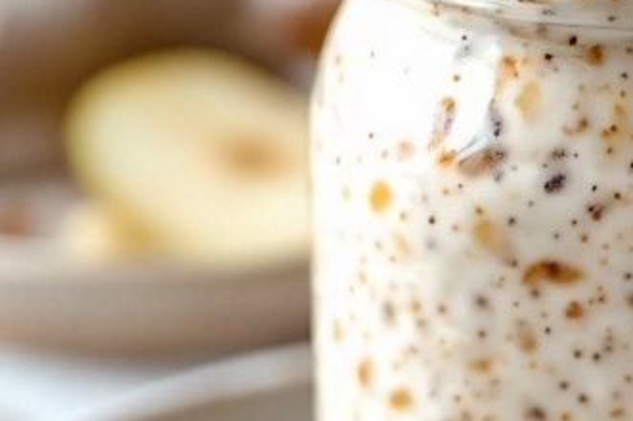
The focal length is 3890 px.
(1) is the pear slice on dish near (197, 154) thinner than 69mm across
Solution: Yes.
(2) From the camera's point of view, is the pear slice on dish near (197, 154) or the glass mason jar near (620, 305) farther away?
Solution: pear slice on dish
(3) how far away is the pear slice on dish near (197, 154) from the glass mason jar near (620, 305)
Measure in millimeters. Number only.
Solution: 229
